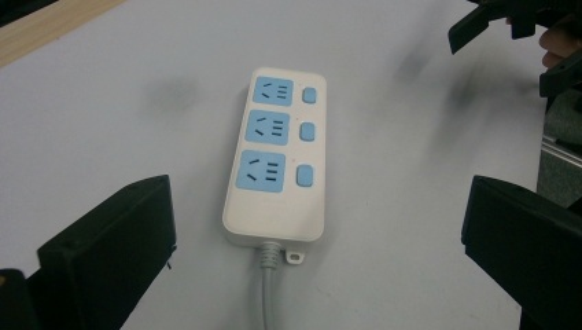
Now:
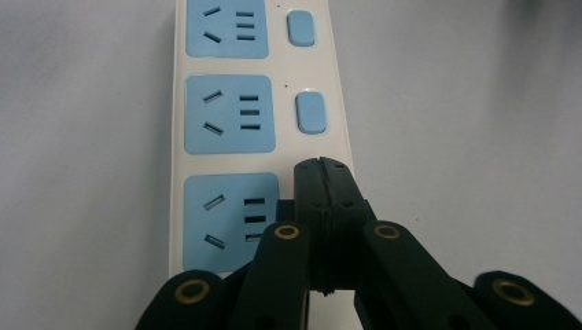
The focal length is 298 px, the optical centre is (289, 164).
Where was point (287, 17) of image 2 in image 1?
[303, 89]
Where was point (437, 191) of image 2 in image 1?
[381, 190]
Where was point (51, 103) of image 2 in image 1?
[183, 120]
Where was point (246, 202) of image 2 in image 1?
[268, 164]
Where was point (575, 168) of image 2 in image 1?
hidden
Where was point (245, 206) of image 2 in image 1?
[267, 165]
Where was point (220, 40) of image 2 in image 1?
[268, 97]
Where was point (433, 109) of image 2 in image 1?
[387, 147]
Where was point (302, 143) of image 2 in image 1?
[300, 144]
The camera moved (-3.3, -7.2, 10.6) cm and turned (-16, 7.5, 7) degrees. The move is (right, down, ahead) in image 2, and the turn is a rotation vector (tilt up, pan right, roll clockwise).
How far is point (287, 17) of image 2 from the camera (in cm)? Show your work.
Same point in image 1: (303, 89)
Lens distortion: small
Without the rotation = (303, 89) rotated by (16, -7.5, -7) degrees = (247, -8)
Disparity in x = 247 - 287 = -40 px
Pixels from centre = 247 - 289 = -42 px
Depth = (focal length * move right - pixels from centre * move ahead) / disparity = (298 * (-3.3) - (-42) * 10.6) / (-40) = (-983.4 - (-445.2)) / (-40) = -538.2 / (-40) = 13.5 cm
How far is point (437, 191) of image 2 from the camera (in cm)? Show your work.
Same point in image 1: (381, 190)
Lens distortion: small
Without the rotation = (381, 190) rotated by (16, -7.5, -7) degrees = (338, 98)
Disparity in x = 338 - 437 = -99 px
Pixels from centre = 338 - 289 = 49 px
Depth = (focal length * move right - pixels from centre * move ahead) / disparity = (298 * (-3.3) - 49 * 10.6) / (-99) = (-983.4 - 519.4) / (-99) = -1502.8 / (-99) = 15.2 cm
